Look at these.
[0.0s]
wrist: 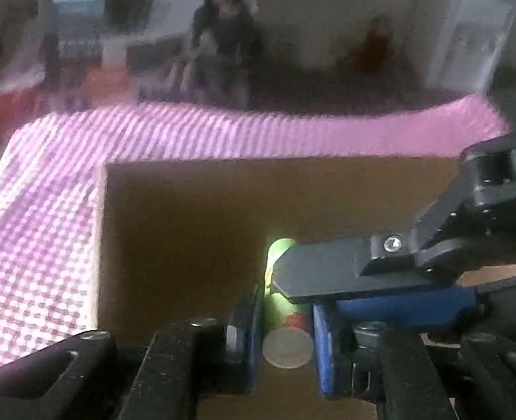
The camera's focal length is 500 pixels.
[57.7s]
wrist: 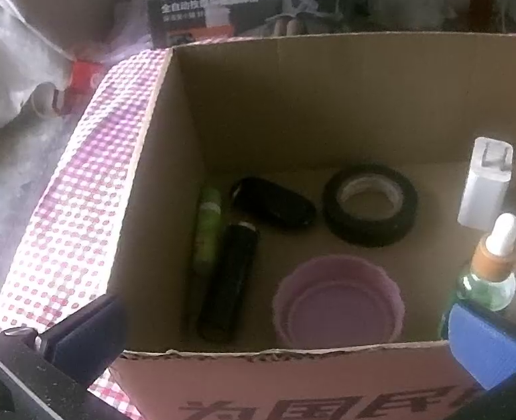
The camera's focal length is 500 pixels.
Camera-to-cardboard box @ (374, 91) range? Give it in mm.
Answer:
310mm
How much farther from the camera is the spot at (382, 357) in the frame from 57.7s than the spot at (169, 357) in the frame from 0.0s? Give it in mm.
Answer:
61mm
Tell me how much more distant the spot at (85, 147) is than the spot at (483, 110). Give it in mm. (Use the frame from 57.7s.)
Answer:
85mm
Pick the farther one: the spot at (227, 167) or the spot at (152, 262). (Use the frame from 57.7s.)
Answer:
the spot at (227, 167)
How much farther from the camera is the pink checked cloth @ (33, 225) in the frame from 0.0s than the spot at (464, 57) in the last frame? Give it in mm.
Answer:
64mm
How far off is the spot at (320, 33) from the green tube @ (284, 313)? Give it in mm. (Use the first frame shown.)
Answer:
1542mm
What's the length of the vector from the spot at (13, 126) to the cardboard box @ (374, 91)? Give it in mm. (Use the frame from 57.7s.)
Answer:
1157mm
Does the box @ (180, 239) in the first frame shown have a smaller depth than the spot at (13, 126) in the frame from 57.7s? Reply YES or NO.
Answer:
YES
